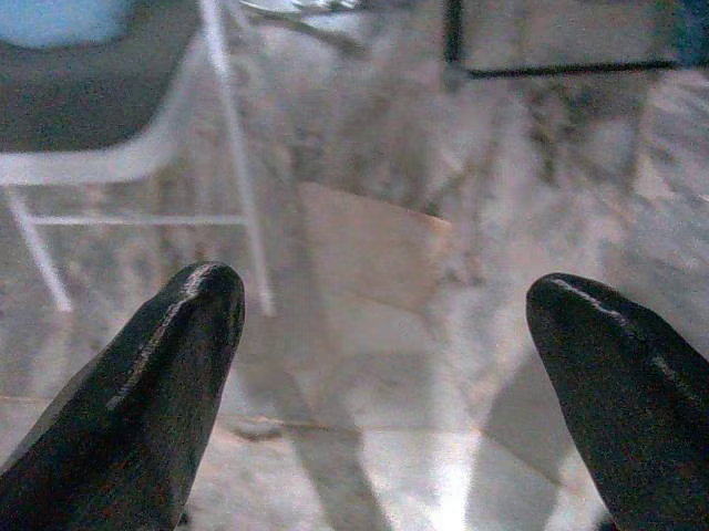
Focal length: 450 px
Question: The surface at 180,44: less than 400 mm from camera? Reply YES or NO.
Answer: NO

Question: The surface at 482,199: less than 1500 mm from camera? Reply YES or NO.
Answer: YES

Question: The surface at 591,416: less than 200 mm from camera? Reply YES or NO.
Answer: YES

